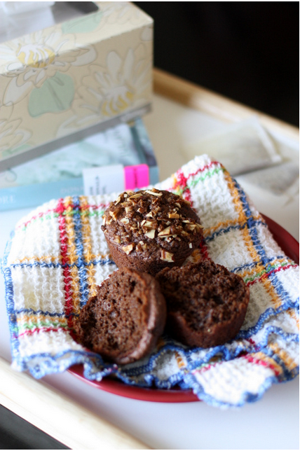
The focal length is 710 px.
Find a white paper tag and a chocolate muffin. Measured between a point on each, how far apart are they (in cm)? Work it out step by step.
White paper tag: pixel (104, 179), depth ≈ 59.7 cm
Chocolate muffin: pixel (151, 230), depth ≈ 49.2 cm
Gap across the image ≈ 5.8 cm
Depth gap = 59.7 − 49.2 = 10.5 cm
Distance = √(gap across the image² + depth gap²) = √(5.8² + 10.5²) = 12.0 cm
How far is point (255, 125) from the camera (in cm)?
69.3
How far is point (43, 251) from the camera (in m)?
0.51
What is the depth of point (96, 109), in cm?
63.7
